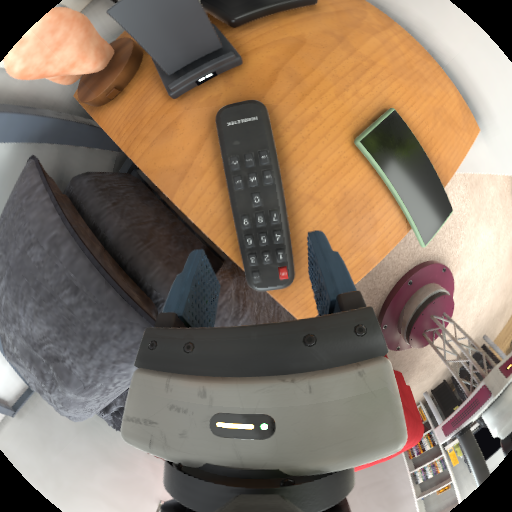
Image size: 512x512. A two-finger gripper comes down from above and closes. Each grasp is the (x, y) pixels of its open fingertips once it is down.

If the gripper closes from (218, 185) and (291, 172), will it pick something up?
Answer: Yes

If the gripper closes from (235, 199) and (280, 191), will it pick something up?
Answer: No

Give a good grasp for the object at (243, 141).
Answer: [[220, 202], [296, 189]]

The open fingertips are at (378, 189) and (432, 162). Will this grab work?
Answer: Yes

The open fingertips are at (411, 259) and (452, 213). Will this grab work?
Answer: No

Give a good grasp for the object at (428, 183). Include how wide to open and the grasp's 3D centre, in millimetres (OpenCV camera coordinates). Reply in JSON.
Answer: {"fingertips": [[387, 205], [430, 156]], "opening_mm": 90, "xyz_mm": [160, -79, 142]}

